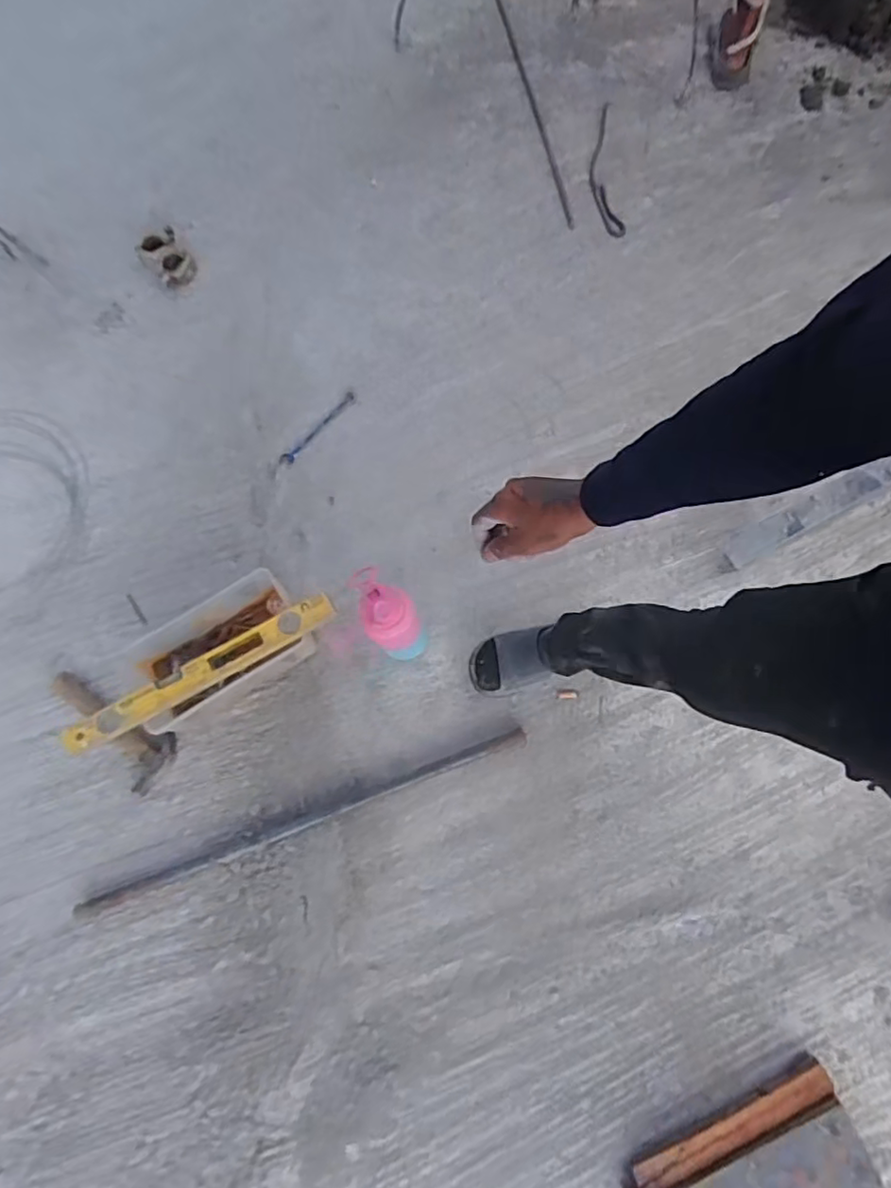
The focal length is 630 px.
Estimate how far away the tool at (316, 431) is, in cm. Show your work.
Edges: (279, 466), (354, 392)
Real span across the view ≈ 21.3 cm
Span in pixels = √((354 − 279)² + (466 − 392)²) = 105 px
Depth = focal length × real span / span in pixels = 630 × 21.3 / 105 = 127.8 cm
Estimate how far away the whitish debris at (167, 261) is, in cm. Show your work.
Edges: (149, 233), (187, 285)
Real span across the view ≈ 13.5 cm
Span in pixels = √((187 − 149)² + (285 − 233)²) = 64 px
Depth = focal length × real span / span in pixels = 630 × 13.5 / 64 = 132.9 cm
